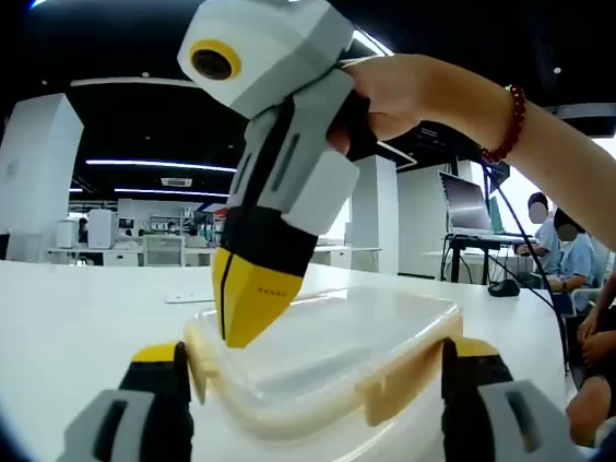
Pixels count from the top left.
Input: Distance of the surface at [181, 369] from camera < 3 cm? Return a boolean.
Output: false
Input: Need to know the nearer one: the surface at [391, 61] or the surface at [211, 235].
Output: The surface at [391, 61] is closer to the camera.
Input: Depth estimate for the surface at [262, 324], please.
Output: Somewhere near 9.6 cm.
